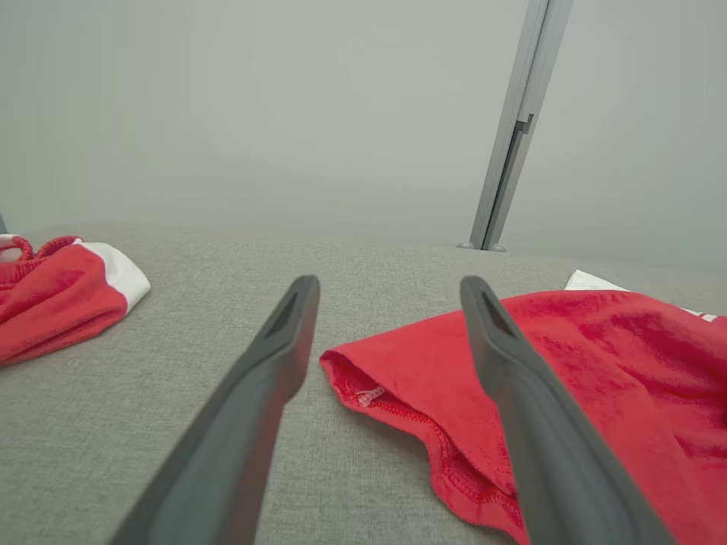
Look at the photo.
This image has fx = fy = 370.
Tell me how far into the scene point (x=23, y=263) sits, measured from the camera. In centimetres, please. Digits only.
27.5
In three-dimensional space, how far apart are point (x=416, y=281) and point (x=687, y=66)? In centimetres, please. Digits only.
65.6
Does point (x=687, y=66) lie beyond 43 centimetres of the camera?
Yep.
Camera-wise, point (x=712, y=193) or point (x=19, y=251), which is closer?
point (x=19, y=251)
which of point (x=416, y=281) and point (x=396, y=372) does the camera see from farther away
point (x=416, y=281)
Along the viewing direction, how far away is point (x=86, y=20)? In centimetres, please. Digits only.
59.0
